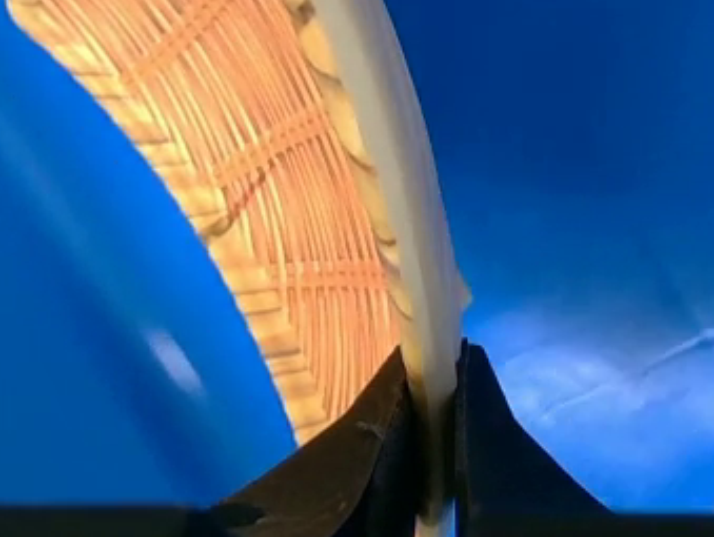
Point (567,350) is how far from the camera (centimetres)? about 28.6 centimetres
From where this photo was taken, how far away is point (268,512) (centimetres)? about 7.8 centimetres
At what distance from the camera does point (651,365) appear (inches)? about 10.7 inches
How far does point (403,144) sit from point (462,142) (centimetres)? about 17.7 centimetres
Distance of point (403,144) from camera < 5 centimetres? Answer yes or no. no
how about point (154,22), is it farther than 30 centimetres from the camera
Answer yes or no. no
